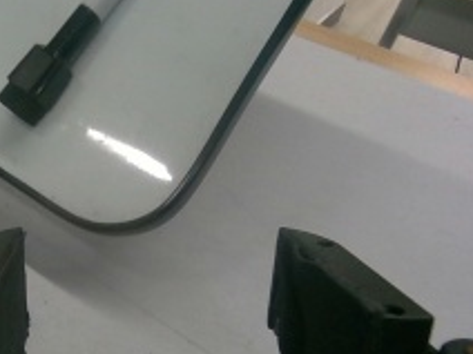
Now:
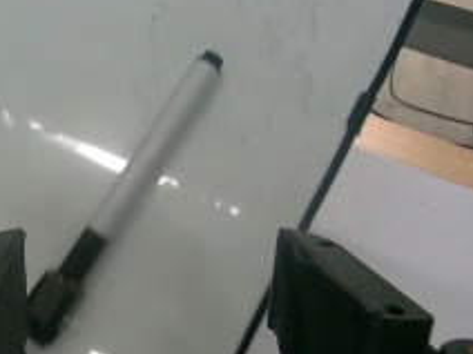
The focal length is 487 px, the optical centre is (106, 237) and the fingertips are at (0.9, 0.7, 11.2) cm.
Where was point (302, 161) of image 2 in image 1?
out of view
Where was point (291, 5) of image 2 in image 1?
out of view
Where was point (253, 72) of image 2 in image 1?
out of view
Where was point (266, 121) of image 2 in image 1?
out of view
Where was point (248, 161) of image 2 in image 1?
out of view
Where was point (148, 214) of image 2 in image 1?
[137, 10]
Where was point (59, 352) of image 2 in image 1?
[41, 135]
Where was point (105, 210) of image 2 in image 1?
out of view
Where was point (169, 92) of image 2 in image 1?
out of view
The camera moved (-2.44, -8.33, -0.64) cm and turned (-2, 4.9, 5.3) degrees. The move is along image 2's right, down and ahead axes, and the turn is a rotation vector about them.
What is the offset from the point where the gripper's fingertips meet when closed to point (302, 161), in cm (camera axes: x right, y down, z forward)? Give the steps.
Same point in image 1: out of view, so can't triangulate
Depth ≈ 16.6 cm
Right of the camera = (x - centre x) * depth / focal length = (302 - 106) * 16.6 / 487 = 6.7 cm
Down from the camera = (y - centre y) * depth / focal length = (161 - 237) * 16.6 / 487 = -2.6 cm
From the fingertips = (right, down, depth) - fingertips = (6.7, -2.6, 16.6) - (0.9, 0.7, 11.2) = (5.8, -3.3, 5.4) cm
Is that point where the fingertips would close? no
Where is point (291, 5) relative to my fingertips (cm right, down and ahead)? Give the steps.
Same point in image 1: out of view, so can't triangulate
Depth ≈ 17.2 cm
Right of the camera = (x - centre x) * depth / focal length = (291 - 106) * 17.2 / 487 = 6.5 cm
Down from the camera = (y - centre y) * depth / focal length = (5 - 237) * 17.2 / 487 = -8.2 cm
From the fingertips = (right, down, depth) - fingertips = (6.5, -8.2, 17.2) - (0.9, 0.7, 11.2) = (5.6, -8.9, 6.0) cm
Is that point where the fingertips would close? no
